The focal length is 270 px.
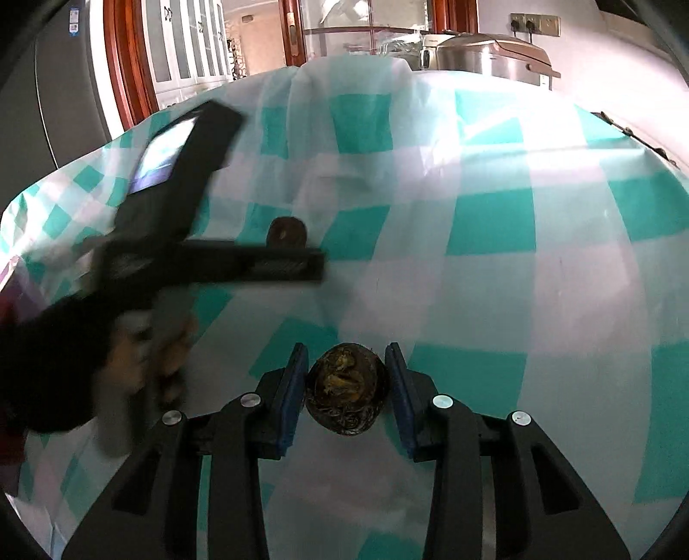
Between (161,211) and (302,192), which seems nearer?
(161,211)

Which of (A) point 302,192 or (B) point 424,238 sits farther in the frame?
(A) point 302,192

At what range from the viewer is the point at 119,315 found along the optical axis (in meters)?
0.076

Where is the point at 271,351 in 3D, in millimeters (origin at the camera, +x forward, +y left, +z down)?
(172, 51, 44)

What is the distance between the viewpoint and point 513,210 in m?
0.125

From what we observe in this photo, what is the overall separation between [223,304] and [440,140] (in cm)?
21.9

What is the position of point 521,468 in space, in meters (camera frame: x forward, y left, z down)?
(0.044, -0.044, 0.046)

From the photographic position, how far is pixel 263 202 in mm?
264

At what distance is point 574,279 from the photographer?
8.0 centimetres

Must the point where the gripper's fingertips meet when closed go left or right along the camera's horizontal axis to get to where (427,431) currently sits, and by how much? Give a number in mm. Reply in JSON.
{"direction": "right", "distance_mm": 22}

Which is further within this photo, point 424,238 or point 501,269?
point 424,238

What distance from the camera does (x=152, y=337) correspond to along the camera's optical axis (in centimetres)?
11.1

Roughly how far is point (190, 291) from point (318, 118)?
0.181m

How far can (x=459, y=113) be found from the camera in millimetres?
158

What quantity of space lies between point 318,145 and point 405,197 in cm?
9.2

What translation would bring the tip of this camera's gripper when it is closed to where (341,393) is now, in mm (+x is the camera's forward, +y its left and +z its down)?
(-28, 3, 6)

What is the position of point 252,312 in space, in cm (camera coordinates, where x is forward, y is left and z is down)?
(19.8, 7.3, 2.0)

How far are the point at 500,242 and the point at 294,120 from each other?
0.202 m

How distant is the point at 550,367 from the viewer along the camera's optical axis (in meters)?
0.075

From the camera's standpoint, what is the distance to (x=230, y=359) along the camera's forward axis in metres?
0.168

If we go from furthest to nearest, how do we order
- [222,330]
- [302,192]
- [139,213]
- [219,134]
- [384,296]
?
[302,192]
[222,330]
[384,296]
[219,134]
[139,213]

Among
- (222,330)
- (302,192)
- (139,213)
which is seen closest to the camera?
(139,213)

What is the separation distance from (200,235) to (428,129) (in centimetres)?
26.9

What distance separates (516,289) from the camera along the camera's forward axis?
95 mm

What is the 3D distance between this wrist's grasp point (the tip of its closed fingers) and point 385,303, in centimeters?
4.0

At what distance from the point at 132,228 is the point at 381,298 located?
0.133 metres

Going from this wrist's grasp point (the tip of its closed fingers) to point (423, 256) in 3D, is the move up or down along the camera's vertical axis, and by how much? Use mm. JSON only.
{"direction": "up", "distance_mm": 54}
